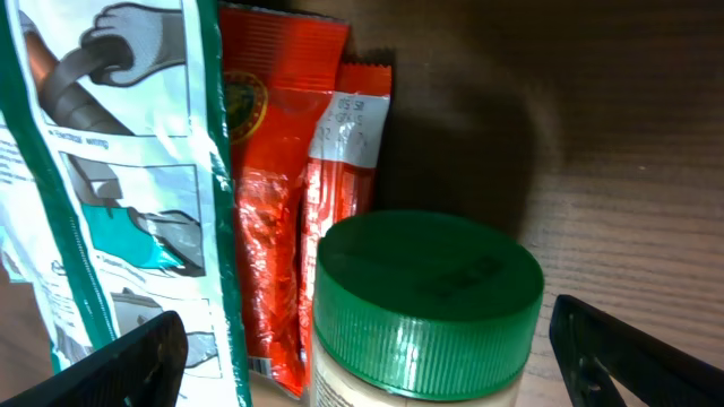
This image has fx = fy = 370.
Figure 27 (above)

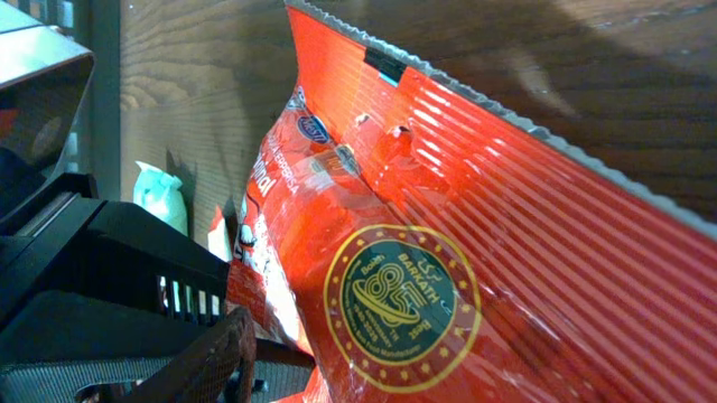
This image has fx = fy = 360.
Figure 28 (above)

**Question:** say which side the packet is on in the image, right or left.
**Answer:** right

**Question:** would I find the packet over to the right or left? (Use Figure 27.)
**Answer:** left

